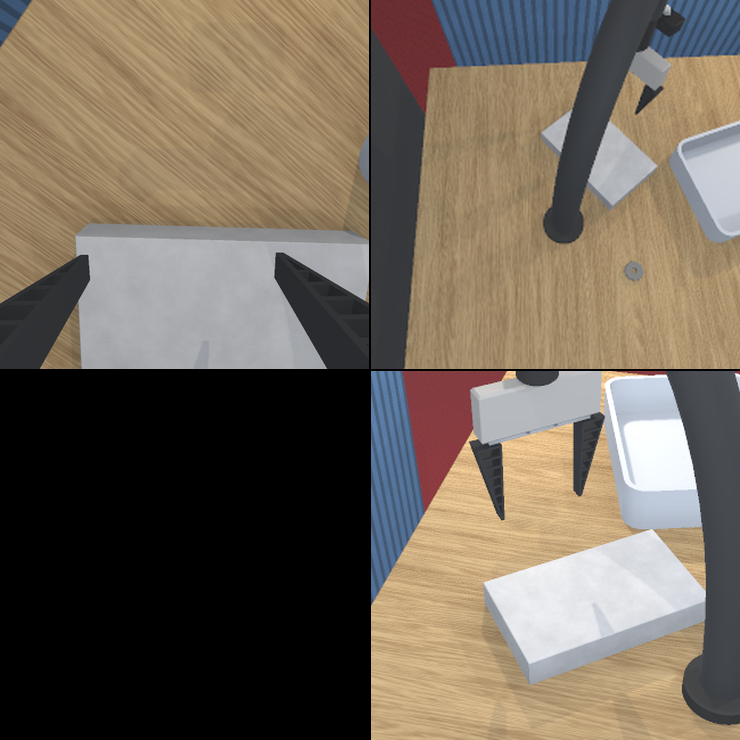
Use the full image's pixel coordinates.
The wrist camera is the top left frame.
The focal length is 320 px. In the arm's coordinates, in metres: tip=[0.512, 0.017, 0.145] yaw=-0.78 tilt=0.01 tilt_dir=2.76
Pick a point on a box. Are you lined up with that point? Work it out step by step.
Box: pixel (206, 308)
Where the gripper would land: (183, 210)
Gap right in the image ~ 0.019 m
Gap up in the image ~ -0.073 m
Image right, in the arm's axes = (cos(yaw), sin(yaw)) = (cos(-0.78), sin(-0.78)) = (0.711, -0.703)
Image up, in the arm's axes = (-sin(yaw), cos(yaw)) = (0.703, 0.711)
Move = gap right * image right + gap up * image up = 0.019 * (0.711, -0.703) + (-0.073) * (0.703, 0.711) = (-0.038, -0.065) m
Target = tip + move = (0.512, 0.017) + (-0.038, -0.065) = (0.474, -0.048) m
Length of the move = sqrt((-0.038)**2 + (-0.065)**2) = 0.075 m
Lined up (within 0.02 m)? 0.075 >= 0.02, so no
